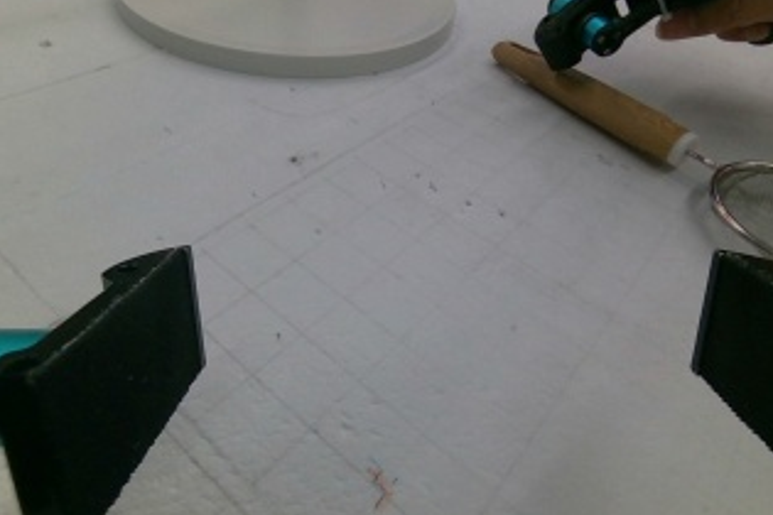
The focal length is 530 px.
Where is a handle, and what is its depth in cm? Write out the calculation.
Position in the image: (634, 123)
Edges: (583, 118), (600, 83)
Span in the image = √((600 - 583)² + (118 - 83)²) = 39 px
True span ≈ 1.9 cm
Depth = focal length · true span / span in the image = 530 · 1.9 / 39 = 25.8 cm
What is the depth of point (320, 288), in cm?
18.0
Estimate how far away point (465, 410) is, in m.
0.155
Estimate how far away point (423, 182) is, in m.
0.229
